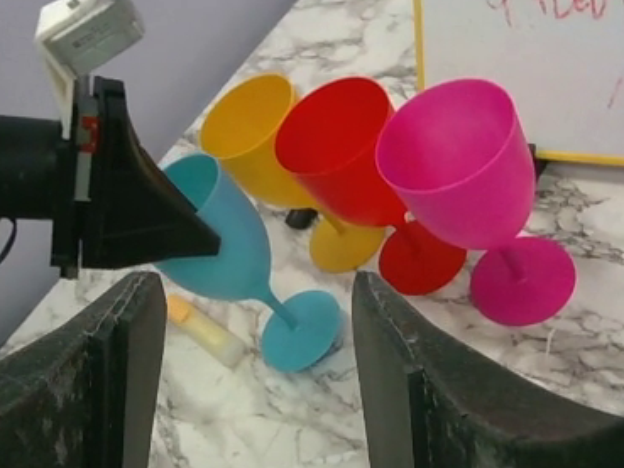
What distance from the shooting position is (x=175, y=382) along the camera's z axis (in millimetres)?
599

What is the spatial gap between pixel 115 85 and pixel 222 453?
0.31m

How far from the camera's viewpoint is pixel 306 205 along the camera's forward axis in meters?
0.53

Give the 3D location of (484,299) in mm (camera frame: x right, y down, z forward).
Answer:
(126, 48, 495)

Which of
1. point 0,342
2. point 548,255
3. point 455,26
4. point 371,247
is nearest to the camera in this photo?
point 548,255

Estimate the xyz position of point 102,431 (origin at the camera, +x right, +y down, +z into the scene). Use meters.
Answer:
(-0.031, 0.029, 0.097)

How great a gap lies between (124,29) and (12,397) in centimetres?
25.9

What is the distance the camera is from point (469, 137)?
1.397 feet

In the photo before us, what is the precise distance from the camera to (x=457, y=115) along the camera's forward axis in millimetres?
415

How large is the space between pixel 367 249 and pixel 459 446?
515 millimetres

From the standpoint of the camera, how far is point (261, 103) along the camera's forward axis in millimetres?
522

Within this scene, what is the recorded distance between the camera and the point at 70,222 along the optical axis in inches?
13.49

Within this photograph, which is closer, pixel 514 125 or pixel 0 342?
pixel 514 125

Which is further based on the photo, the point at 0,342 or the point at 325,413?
the point at 0,342

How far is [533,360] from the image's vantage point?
45.5 centimetres

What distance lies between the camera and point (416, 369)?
89 mm

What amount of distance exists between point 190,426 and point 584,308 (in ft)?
1.07

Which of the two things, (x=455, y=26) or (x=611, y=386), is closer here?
(x=611, y=386)

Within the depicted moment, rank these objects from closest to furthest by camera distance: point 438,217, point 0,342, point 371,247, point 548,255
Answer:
point 438,217, point 548,255, point 371,247, point 0,342

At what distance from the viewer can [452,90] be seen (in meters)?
0.40

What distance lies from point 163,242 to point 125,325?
294mm

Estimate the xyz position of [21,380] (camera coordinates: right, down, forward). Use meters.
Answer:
(-0.038, 0.019, 0.084)

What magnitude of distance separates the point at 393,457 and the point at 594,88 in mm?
446
